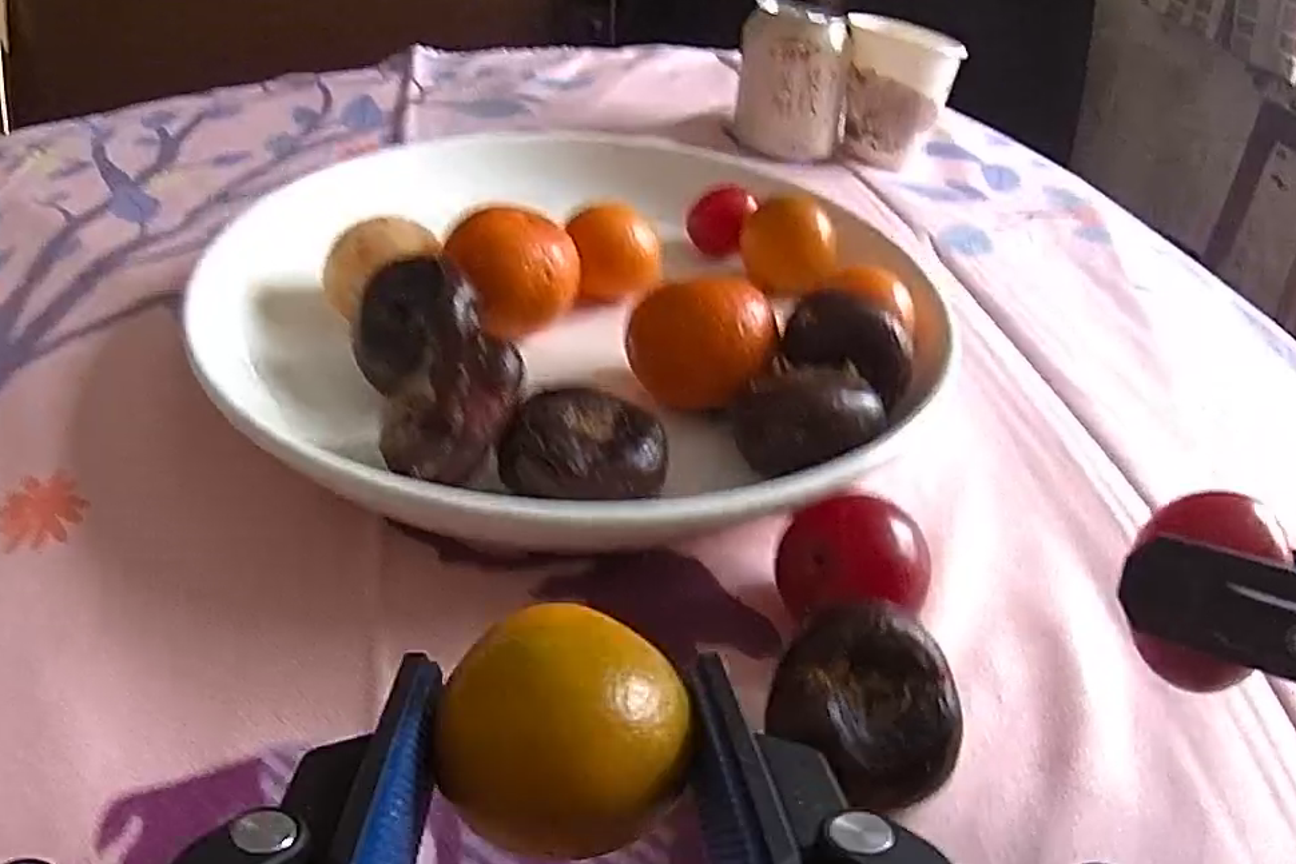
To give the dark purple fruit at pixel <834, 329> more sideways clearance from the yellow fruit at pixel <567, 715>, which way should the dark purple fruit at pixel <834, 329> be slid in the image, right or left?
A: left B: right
B
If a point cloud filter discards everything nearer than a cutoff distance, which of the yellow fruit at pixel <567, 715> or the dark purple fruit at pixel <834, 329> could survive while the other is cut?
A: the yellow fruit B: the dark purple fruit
B
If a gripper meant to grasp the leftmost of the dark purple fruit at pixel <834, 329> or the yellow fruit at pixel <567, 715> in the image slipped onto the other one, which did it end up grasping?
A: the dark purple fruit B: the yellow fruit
A
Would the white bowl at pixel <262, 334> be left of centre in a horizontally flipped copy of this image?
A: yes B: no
B
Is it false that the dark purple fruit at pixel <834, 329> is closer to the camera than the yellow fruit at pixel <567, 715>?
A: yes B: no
A
